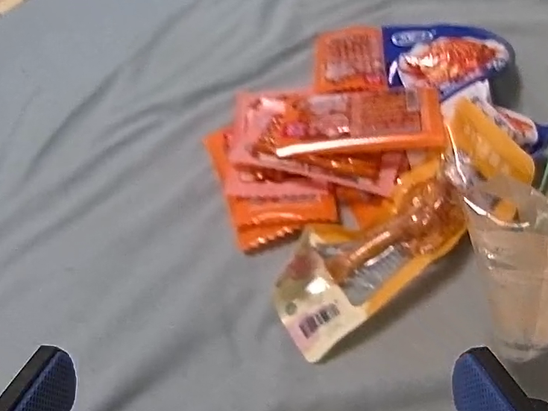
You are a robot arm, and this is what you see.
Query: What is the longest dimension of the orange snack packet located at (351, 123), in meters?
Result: 0.117 meters
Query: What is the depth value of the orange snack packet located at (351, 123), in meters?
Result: 0.294 meters
